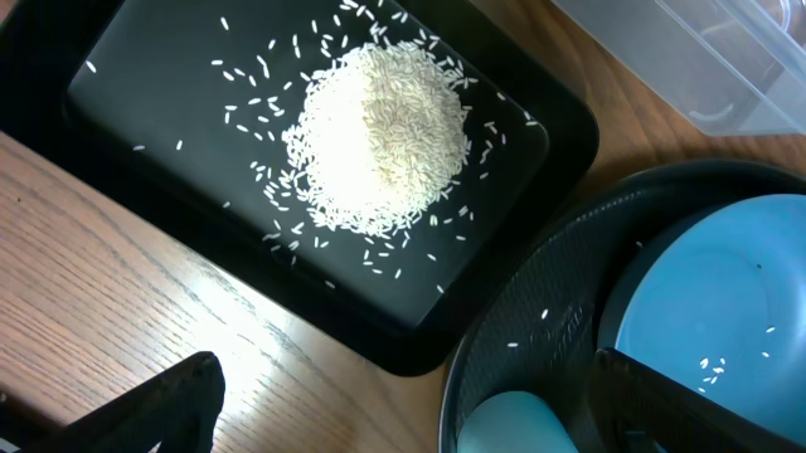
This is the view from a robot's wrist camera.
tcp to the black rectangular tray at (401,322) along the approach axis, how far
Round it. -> ~6 inches
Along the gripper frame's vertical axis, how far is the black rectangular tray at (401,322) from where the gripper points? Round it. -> 4 inches down
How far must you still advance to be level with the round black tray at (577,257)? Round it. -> ~7 inches
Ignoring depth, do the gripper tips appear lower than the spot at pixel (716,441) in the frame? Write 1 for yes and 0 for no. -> 0
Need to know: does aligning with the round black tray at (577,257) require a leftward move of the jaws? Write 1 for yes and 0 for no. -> 0
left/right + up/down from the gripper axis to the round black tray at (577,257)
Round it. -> 5 inches right; 3 inches down
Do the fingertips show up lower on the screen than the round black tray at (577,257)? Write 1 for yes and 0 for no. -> 1
